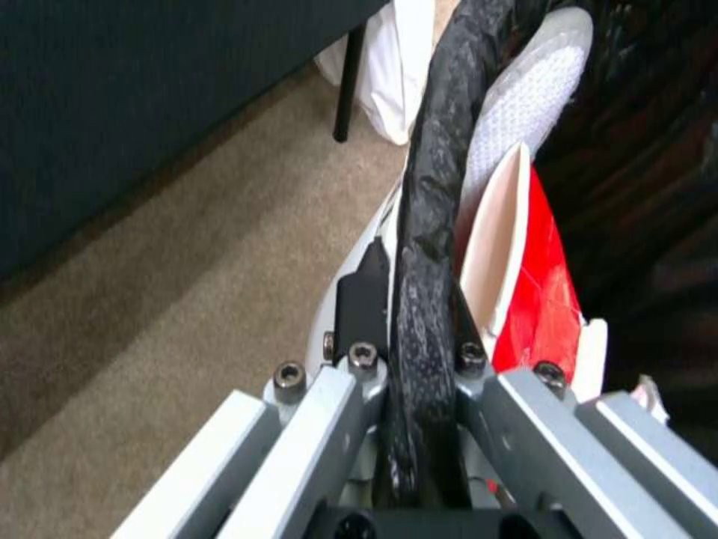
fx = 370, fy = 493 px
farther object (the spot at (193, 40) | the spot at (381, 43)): The spot at (381, 43).
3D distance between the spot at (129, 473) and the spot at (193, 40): 0.324 m.
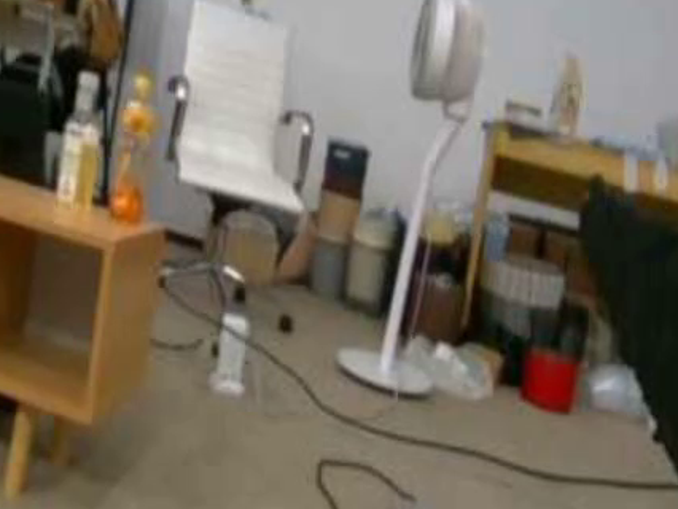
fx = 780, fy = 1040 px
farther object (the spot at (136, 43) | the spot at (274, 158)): The spot at (136, 43).
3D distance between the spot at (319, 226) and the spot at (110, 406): 2.480 m.
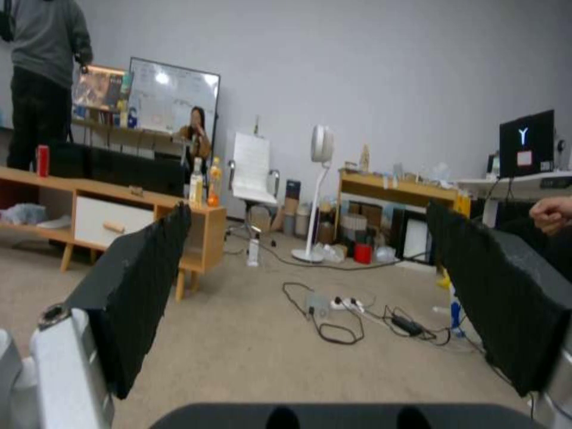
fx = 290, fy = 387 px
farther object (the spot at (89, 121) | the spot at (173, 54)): The spot at (173, 54).
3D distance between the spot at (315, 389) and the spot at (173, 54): 4.640 m.
